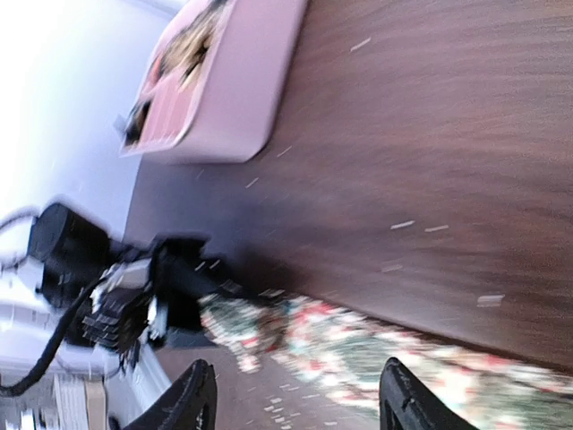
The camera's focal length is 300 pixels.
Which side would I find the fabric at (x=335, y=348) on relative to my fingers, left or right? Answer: right
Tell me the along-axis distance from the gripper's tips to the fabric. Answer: about 0.067 metres
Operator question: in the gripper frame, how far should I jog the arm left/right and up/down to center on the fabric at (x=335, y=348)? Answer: right by 0.026 metres; down by 0.064 metres
